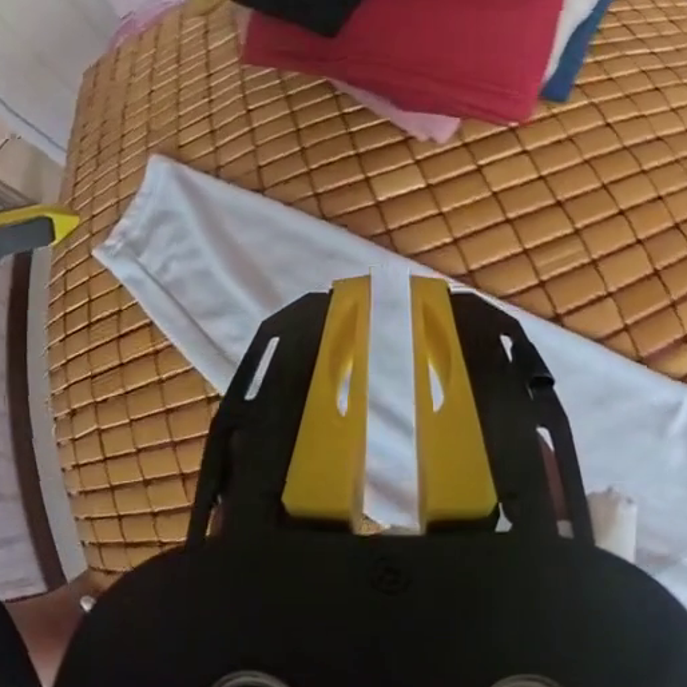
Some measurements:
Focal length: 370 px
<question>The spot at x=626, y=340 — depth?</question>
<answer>22.5 cm</answer>
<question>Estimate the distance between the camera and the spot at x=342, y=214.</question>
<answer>29.9 cm</answer>
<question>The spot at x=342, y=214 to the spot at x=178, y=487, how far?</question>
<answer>27.4 cm</answer>
